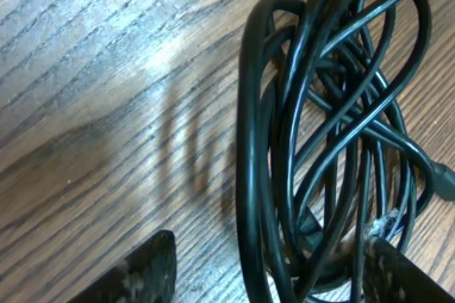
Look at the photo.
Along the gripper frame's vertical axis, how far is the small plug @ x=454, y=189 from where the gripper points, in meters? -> down by 0.048
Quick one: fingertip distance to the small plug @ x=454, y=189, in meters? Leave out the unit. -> 0.138
